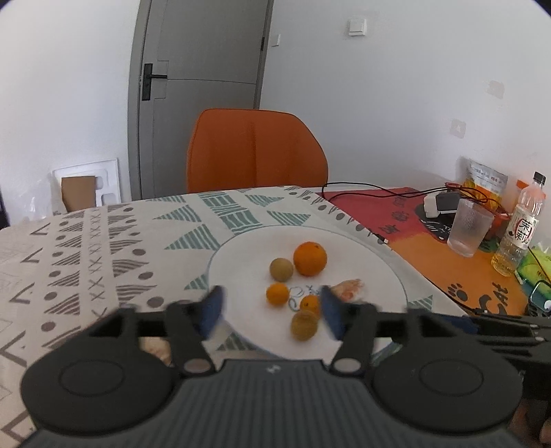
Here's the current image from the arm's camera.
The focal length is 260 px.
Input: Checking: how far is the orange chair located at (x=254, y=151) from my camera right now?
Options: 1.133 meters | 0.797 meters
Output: 0.797 meters
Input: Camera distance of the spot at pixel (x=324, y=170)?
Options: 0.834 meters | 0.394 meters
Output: 0.834 meters
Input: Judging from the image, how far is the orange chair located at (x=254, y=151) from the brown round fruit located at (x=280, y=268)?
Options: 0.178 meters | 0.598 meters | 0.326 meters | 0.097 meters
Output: 0.598 meters
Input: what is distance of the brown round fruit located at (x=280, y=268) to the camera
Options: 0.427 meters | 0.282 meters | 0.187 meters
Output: 0.282 meters
